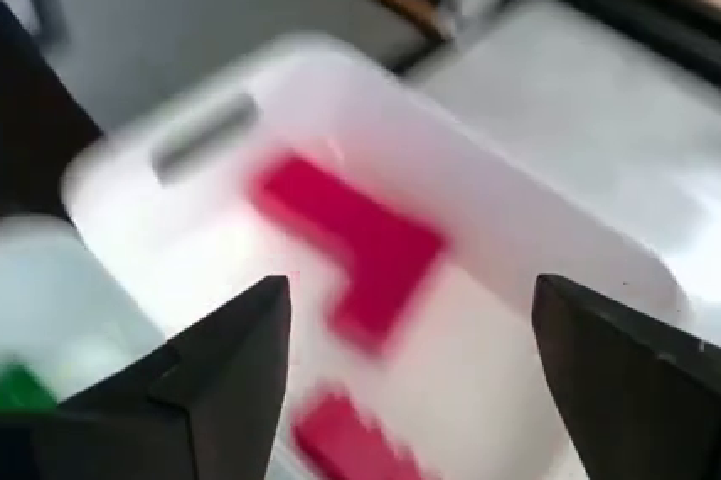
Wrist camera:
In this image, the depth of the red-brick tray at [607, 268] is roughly 228 millimetres.
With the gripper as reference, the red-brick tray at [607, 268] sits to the right.
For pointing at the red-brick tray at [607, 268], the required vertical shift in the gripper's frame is down.
